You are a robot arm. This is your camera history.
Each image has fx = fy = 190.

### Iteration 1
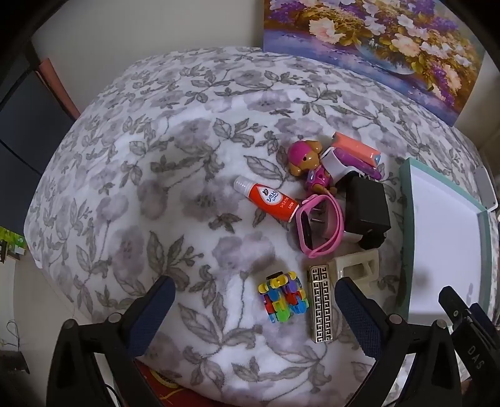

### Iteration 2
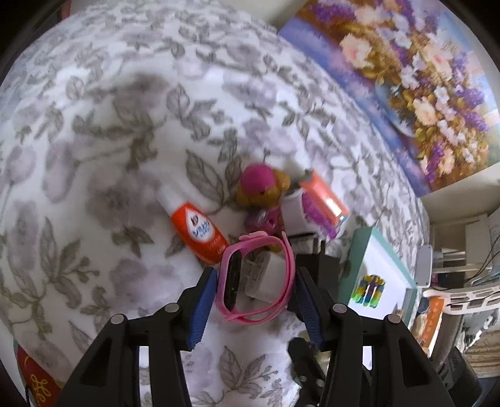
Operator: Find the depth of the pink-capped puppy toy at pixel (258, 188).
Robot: ~6.0 inches
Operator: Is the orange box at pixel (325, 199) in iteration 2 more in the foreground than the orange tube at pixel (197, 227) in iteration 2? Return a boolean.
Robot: False
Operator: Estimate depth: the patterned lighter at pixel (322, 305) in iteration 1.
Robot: ~6.5 inches
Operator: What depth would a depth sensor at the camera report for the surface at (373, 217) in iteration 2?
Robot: ~10.8 inches
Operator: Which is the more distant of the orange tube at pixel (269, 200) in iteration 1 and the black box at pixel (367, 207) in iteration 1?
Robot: The orange tube
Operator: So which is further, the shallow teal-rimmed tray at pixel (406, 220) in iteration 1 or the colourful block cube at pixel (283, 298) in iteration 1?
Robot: The shallow teal-rimmed tray
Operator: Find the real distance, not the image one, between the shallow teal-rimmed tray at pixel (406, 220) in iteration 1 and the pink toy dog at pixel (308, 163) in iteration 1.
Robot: ~5.9 inches
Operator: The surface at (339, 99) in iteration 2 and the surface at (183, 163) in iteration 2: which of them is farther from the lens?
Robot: The surface at (339, 99) in iteration 2
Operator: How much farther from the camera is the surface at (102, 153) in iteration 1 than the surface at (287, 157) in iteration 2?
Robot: 2.0 inches
